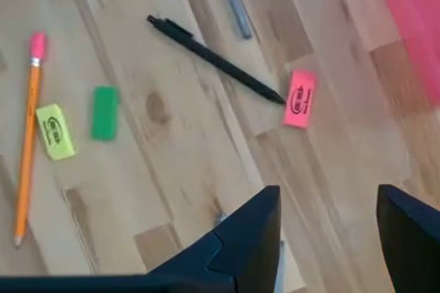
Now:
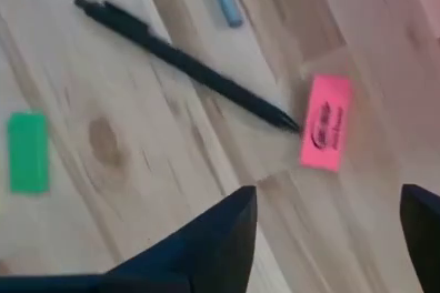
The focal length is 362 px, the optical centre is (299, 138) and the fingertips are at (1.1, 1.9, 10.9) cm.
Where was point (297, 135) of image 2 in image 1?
[282, 106]
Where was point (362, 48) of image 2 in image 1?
[323, 54]
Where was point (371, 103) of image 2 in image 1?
[328, 88]
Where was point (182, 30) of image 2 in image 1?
[214, 39]
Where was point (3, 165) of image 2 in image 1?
[86, 120]
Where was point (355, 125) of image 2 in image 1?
[317, 100]
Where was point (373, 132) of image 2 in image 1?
[329, 105]
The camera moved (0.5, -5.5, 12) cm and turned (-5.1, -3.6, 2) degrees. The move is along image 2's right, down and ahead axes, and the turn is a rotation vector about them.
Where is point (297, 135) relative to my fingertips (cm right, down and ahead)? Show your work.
Same point in image 1: (282, 106)
Lens distortion: small
Without the rotation = (282, 106) rotated by (5.1, 3.6, -2) degrees = (303, 73)
Shift in y = 73 - 135 = -62 px
Pixels from centre = 73 - 138 = -65 px
Depth = (focal length · move down - pixels from centre · move ahead) / shift = (362 · (-5.5) - (-65) · 12) / (-62) = (-1991 - (-780)) / (-62) = -1211 / (-62) = 19.5 cm
Right of the camera = (x - centre x) · depth / focal length = (297 - 299) · 19.5 / 362 = -0.1 cm
Down from the camera = (y - centre y) · depth / focal length = (135 - 138) · 19.5 / 362 = -0.2 cm
From the fingertips = (right, down, depth) - fingertips = (-0.1, -0.2, 19.5) - (1.1, 1.9, 10.9) = (-1.2, -2.1, 8.6) cm
Between the fingers? no
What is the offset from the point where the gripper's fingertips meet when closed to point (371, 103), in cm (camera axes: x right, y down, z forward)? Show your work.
Same point in image 1: (328, 88)
Lens distortion: small
Without the rotation = (328, 88) rotated by (5.1, 3.6, -2) degrees = (349, 53)
Shift in y = 53 - 103 = -50 px
Pixels from centre = 53 - 138 = -85 px
Depth = (focal length · move down - pixels from centre · move ahead) / shift = (362 · (-5.5) - (-85) · 12) / (-50) = (-1991 - (-1020)) / (-50) = -971 / (-50) = 19.4 cm
Right of the camera = (x - centre x) · depth / focal length = (371 - 299) · 19.4 / 362 = 3.9 cm
Down from the camera = (y - centre y) · depth / focal length = (103 - 138) · 19.4 / 362 = -1.9 cm
From the fingertips = (right, down, depth) - fingertips = (3.9, -1.9, 19.4) - (1.1, 1.9, 10.9) = (2.8, -3.8, 8.5) cm
Between the fingers? no
